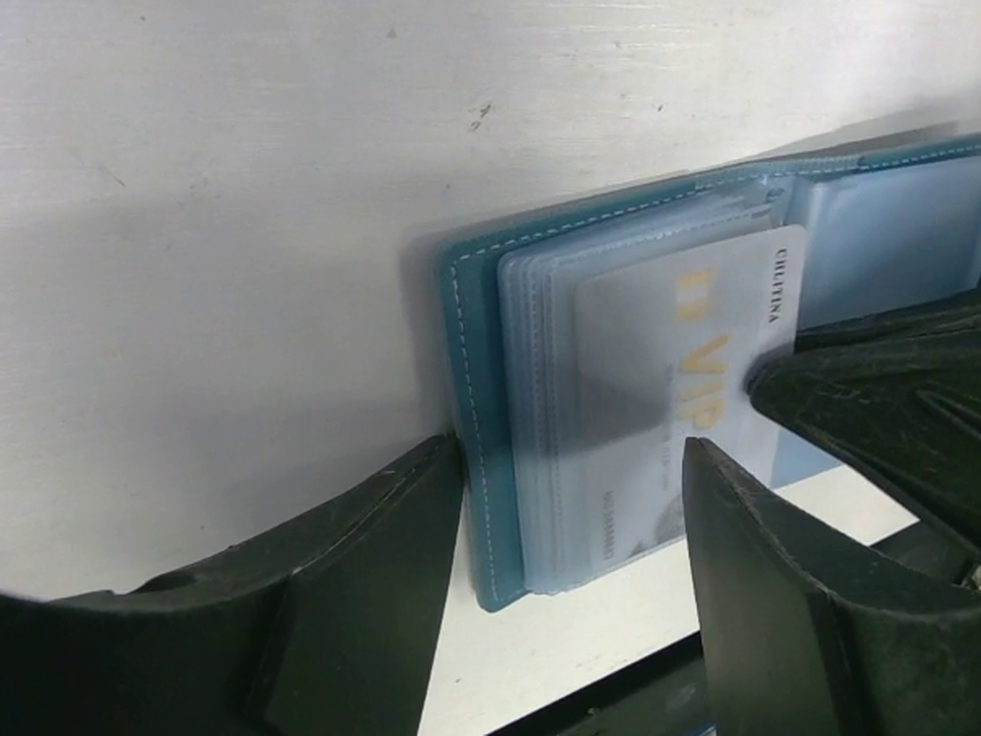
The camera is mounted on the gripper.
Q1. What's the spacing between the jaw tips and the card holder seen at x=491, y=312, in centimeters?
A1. That's about 4 cm.

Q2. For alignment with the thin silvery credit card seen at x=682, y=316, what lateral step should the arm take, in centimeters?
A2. Should be 2 cm right.

